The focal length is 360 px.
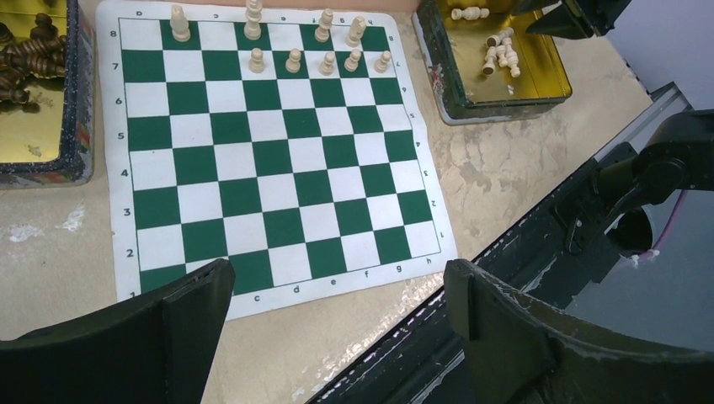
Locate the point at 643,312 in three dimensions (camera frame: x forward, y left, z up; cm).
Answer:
(46.5, -36.6, -14.0)

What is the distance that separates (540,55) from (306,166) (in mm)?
367

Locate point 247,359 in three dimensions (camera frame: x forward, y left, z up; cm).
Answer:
(32.1, 10.3, -13.8)

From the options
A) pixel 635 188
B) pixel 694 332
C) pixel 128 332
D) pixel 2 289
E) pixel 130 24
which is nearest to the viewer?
pixel 128 332

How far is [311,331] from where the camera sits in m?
0.344

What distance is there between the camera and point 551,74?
1.589 feet

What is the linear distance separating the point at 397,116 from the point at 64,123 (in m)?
0.317

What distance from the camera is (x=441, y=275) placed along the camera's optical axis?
1.313 ft

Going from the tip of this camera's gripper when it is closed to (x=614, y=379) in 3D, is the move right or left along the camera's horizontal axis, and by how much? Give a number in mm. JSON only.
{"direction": "right", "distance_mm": 46}

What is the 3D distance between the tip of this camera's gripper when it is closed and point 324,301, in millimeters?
220

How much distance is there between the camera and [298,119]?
394mm

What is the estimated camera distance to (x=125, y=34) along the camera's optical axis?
0.359m

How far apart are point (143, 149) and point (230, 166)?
0.079 meters

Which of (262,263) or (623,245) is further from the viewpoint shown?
(623,245)

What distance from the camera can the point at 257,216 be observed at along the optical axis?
0.354 meters

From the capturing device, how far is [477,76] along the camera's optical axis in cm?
48.9

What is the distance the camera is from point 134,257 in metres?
0.313

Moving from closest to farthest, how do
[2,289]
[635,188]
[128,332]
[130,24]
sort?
[128,332]
[2,289]
[130,24]
[635,188]

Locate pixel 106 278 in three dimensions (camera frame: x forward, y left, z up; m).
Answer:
(0.303, 0.217, -0.062)

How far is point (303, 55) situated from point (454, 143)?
0.209 meters

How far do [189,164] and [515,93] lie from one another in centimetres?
42.7

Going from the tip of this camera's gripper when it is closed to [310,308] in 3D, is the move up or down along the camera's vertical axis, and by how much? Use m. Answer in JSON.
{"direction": "down", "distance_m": 0.074}

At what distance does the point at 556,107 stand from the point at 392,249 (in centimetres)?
34.3

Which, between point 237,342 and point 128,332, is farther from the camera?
point 237,342

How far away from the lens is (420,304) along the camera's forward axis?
1.262ft

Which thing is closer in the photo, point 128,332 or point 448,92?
point 128,332

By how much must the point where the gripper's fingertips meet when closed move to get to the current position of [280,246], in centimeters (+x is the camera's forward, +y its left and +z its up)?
(20.6, 7.2, -1.5)
